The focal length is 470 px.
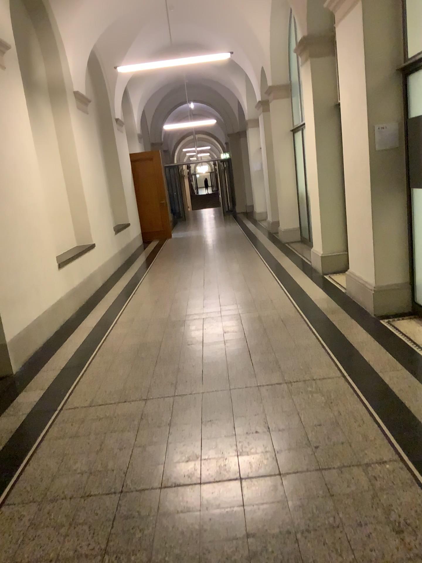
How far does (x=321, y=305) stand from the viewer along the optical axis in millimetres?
4945

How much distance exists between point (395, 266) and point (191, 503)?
3146 mm

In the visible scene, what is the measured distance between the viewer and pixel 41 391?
3.65 m

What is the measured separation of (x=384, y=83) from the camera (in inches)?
161

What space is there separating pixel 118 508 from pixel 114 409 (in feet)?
3.44

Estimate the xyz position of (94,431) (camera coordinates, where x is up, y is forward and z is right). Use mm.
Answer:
(-954, 2957, -741)

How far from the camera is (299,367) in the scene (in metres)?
3.56

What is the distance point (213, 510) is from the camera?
2.14 m

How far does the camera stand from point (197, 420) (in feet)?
9.70

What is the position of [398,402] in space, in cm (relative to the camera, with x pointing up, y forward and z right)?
(-75, 285, 113)

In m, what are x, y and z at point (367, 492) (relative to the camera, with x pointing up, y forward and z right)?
(-0.97, 2.13, 0.71)

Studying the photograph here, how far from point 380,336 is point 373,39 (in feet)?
8.31

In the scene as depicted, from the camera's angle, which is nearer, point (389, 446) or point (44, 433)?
point (389, 446)

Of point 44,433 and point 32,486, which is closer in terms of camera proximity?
point 32,486

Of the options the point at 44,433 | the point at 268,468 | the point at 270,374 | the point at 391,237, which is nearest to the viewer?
the point at 268,468

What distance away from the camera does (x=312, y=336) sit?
416 centimetres

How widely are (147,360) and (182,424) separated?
1.23 metres

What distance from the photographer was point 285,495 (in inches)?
85.7

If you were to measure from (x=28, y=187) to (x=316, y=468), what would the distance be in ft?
13.0

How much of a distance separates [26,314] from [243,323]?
2134 mm

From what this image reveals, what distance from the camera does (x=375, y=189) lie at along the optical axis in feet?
14.0

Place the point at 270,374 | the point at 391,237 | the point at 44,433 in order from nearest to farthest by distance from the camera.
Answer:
the point at 44,433 < the point at 270,374 < the point at 391,237
